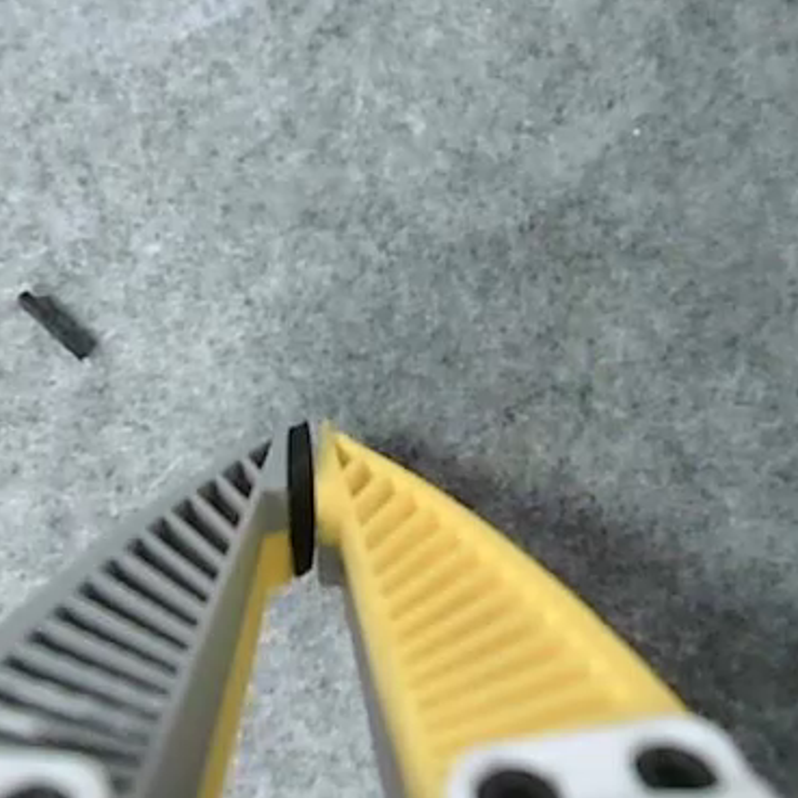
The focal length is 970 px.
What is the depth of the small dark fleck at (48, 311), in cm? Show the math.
Actual span ≈ 1.4 cm
Edge pixels: (26, 289), (91, 353)
Span in the image = sqrt((91 - 26)^2 + (353 - 289)^2) = 91 px
Depth = focal length * actual span / span in the image = 970 * 1.4 / 91 = 14.9 cm
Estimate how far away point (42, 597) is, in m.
0.096
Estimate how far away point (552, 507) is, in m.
0.130
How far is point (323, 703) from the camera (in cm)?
13.3
